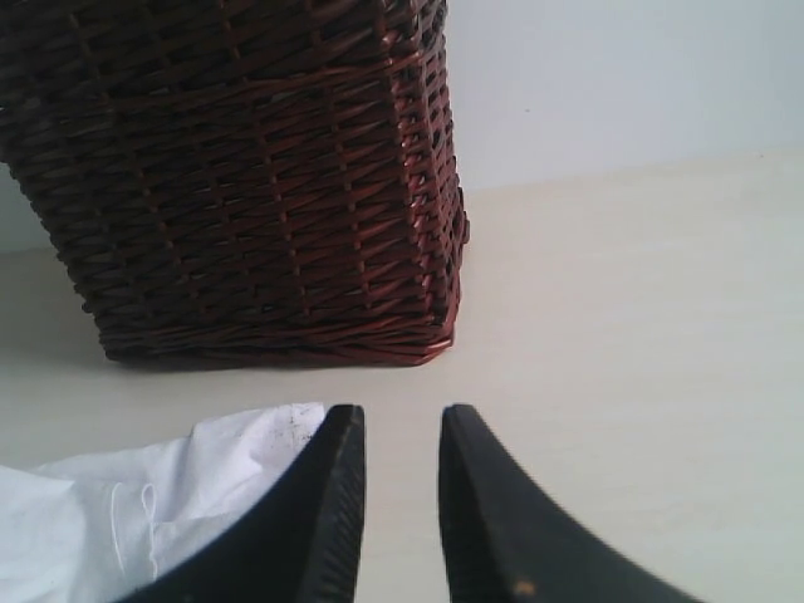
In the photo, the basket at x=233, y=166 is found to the left of the gripper.
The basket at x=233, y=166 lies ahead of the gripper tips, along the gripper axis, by 26.3 cm.
